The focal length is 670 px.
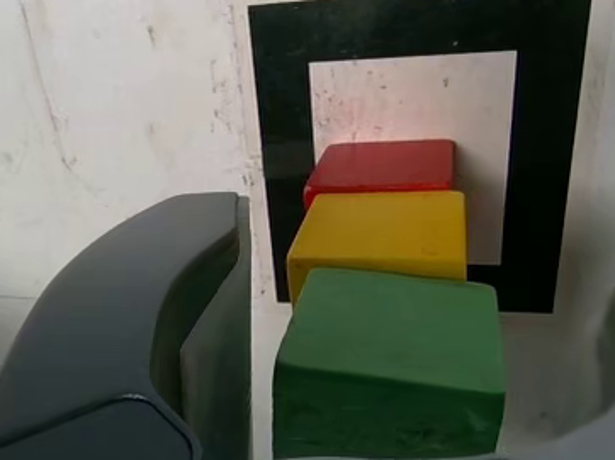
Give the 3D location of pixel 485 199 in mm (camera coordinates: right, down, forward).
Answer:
(56, -9, 222)

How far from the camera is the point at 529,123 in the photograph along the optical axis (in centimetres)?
21.0

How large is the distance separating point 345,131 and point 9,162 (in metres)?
0.130

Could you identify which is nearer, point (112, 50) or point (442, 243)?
point (442, 243)

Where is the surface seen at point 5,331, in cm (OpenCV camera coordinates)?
(-13.7, 4.6, 28.5)

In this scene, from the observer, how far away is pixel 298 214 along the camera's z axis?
0.236 meters

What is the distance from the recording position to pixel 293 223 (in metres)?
0.237

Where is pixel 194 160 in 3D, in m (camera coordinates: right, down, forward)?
(-0.040, -0.024, 0.234)

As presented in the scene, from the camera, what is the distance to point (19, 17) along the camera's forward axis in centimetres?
22.4

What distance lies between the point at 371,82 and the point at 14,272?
0.547ft

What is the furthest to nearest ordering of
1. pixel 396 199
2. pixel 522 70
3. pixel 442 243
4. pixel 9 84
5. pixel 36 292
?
pixel 36 292, pixel 9 84, pixel 522 70, pixel 396 199, pixel 442 243

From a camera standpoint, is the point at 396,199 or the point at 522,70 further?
the point at 522,70

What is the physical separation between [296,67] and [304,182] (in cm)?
3.8

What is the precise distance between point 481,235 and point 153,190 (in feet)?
0.379

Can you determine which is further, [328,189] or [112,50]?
[112,50]

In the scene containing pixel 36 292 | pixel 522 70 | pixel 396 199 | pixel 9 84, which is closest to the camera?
pixel 396 199

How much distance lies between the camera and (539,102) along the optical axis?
0.682ft

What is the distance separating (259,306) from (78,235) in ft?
0.254

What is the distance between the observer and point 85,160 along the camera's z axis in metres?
0.242

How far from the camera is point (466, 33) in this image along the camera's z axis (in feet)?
0.667

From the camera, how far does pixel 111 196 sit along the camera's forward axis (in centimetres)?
24.6

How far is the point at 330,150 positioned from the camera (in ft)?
0.711

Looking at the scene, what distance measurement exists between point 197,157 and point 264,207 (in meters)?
0.029
